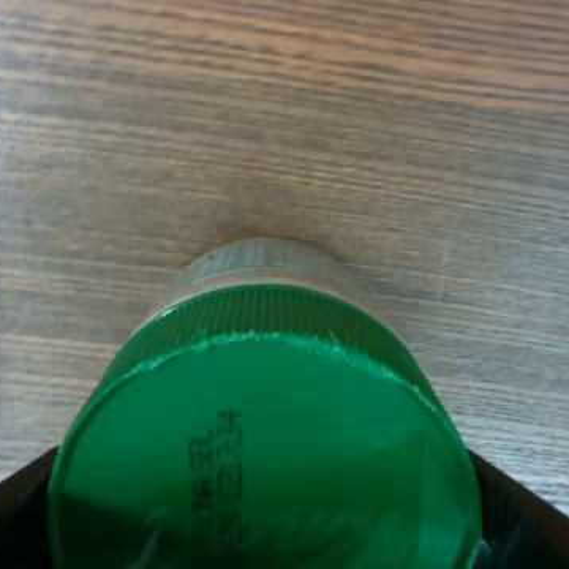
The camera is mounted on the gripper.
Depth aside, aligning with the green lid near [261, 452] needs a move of 0 mm to the right and 19 mm up.
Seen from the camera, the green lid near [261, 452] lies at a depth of 73 mm.
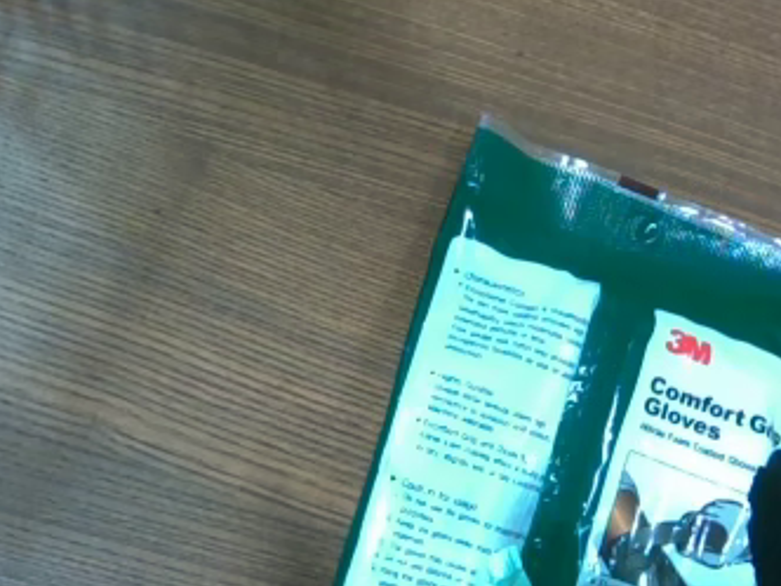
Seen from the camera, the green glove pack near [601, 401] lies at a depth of 238 mm.
